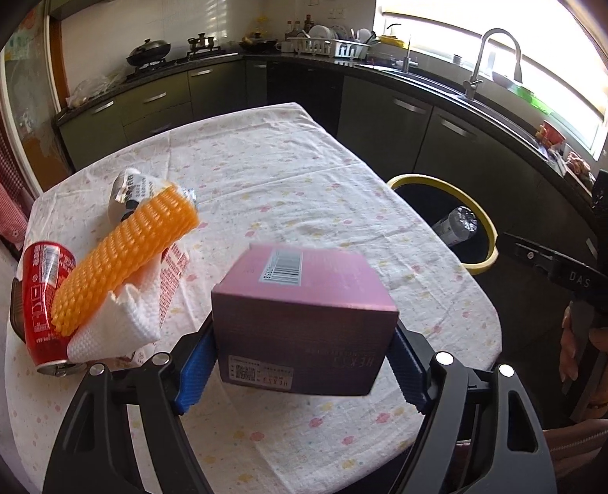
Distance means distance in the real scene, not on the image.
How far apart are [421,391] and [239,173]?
12.18 inches

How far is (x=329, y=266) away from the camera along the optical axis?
0.124 metres

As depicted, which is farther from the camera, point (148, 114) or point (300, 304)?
point (148, 114)

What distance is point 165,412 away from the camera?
4.6cm

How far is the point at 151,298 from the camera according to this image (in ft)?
0.462

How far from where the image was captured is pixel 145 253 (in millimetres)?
132

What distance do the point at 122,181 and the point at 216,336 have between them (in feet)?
0.812

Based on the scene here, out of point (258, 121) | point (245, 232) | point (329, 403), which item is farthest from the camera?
point (258, 121)

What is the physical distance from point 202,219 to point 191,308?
10.7cm

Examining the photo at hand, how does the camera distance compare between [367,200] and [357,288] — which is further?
[367,200]

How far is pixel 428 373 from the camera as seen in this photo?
65 millimetres

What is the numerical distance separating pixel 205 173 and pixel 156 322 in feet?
0.761

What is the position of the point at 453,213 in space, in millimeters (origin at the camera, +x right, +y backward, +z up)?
(272, -371, 62)

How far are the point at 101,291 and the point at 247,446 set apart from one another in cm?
14.0

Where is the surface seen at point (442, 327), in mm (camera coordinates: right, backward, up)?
(123, -178, -70)

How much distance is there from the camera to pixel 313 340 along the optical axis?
86 millimetres

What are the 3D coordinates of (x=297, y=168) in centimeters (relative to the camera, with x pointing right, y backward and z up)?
(-0.8, -31.6, 10.8)

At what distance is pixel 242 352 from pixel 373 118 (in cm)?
92.7

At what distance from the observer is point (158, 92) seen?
1000 millimetres

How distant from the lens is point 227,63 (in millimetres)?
1134

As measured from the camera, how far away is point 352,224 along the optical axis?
25.2cm

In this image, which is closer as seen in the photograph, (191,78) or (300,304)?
(300,304)

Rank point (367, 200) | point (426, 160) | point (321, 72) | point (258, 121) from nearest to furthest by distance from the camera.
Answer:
point (367, 200)
point (258, 121)
point (426, 160)
point (321, 72)
